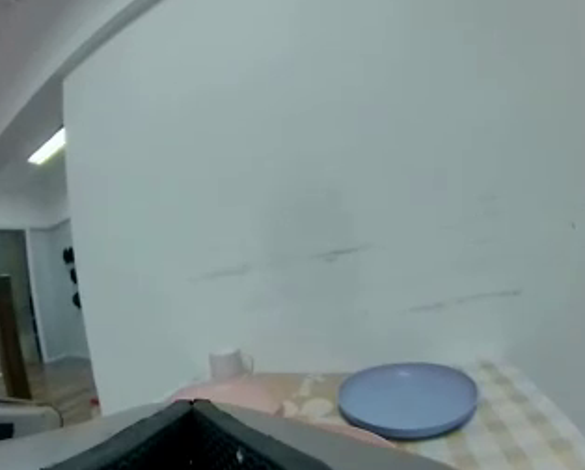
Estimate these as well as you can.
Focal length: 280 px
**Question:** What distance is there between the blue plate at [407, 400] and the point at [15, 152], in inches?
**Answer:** Looks like 96.7 inches.

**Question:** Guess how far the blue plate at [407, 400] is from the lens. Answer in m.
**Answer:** The depth is 0.494 metres.

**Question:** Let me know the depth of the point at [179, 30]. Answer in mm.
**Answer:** 838 millimetres from the camera.

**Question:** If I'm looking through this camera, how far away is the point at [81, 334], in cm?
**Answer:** I'd say 358.7 centimetres.

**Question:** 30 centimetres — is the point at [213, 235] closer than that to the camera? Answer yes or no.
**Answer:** no

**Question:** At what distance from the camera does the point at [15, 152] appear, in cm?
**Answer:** Its depth is about 132.4 centimetres.

